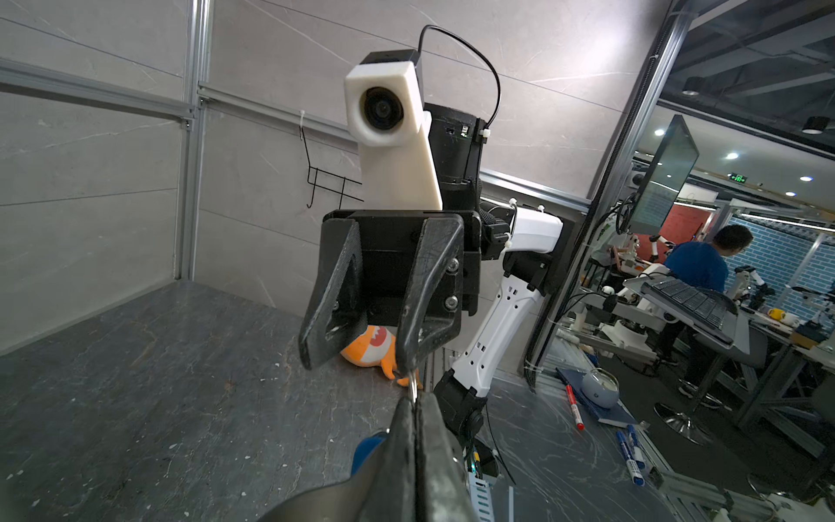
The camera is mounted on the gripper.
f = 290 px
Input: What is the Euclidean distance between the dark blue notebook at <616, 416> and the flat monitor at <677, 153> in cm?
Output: 61.3 centimetres
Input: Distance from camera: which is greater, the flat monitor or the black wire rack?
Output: the black wire rack
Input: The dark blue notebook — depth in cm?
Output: 76.1 centimetres
